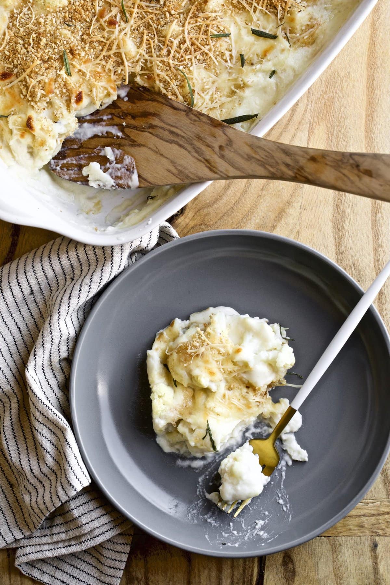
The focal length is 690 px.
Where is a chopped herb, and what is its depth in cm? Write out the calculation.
Location: (188, 84)
Edge pixels: (177, 67), (193, 107)
Apparent size = √((193 − 177)² + (107 − 67)²) = 43 px
Physical size ≈ 2.9 cm
Distance = focal length × physical size / apparent size = 690 × 2.9 / 43 = 46.5 cm
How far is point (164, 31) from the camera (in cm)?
46.8
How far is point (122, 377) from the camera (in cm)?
52.5
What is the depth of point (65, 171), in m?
0.47
